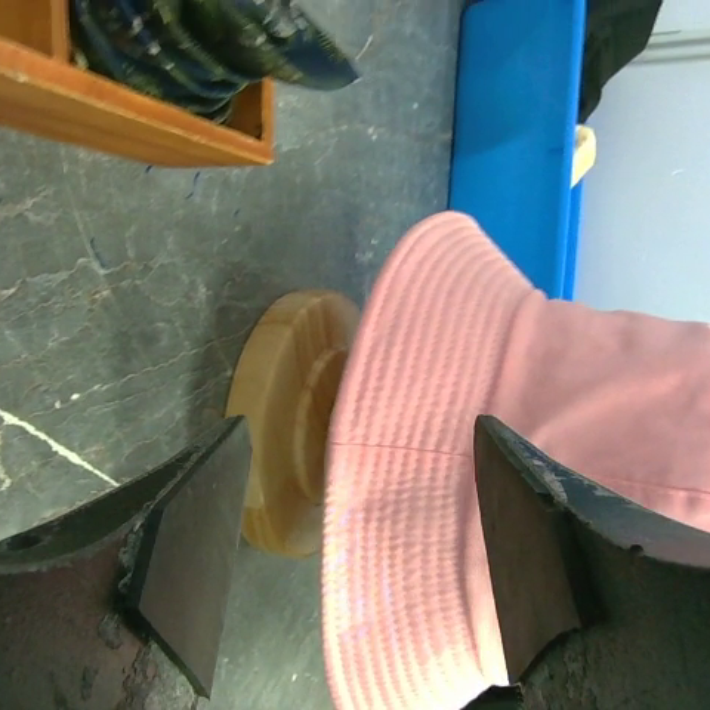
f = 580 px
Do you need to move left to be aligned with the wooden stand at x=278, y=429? yes
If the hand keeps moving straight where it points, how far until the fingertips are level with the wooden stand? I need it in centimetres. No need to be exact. around 7 centimetres
